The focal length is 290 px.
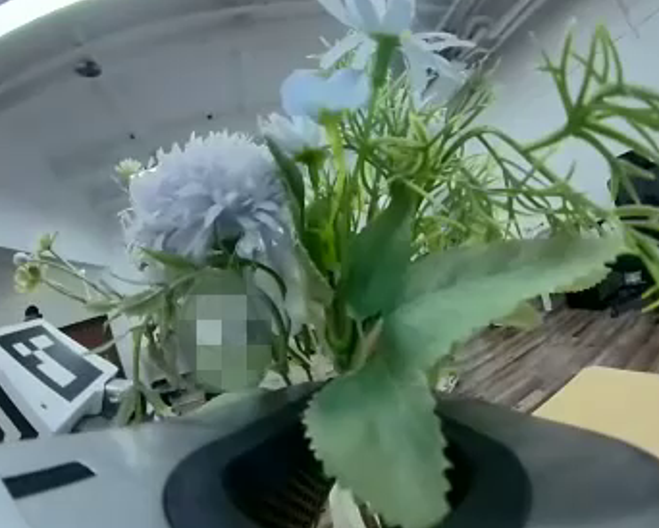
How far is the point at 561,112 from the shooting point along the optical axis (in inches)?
97.25

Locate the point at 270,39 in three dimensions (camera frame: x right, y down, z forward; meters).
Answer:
(-0.691, -2.458, 2.673)

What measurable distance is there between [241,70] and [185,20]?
98.6 centimetres

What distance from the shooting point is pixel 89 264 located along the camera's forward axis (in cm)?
406.2

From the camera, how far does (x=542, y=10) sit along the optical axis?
6.911 feet

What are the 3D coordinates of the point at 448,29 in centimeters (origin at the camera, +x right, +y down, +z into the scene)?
(139.9, -280.1, 269.5)

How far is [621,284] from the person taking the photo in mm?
1949

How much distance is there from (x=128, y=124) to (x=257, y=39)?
6.627ft

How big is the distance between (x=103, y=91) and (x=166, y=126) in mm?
1049

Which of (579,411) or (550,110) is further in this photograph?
(550,110)

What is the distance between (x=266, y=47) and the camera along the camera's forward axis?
9.078ft

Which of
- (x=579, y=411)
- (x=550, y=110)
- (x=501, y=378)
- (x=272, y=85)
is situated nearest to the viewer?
(x=579, y=411)

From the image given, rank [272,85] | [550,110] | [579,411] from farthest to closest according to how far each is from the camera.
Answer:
[272,85] > [550,110] > [579,411]

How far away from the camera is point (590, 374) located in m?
0.385

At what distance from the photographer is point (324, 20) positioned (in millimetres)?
2582

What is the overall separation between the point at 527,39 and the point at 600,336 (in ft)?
11.133

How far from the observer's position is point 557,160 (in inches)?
107.33

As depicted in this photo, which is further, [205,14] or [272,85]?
[272,85]

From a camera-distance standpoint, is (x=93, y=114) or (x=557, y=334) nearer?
(x=557, y=334)

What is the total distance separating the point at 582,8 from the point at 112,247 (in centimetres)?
744.5

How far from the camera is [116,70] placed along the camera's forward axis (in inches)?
91.20

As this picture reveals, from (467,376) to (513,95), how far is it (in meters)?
3.468

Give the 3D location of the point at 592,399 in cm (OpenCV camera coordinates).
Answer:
(39.6, 22.0, 33.2)
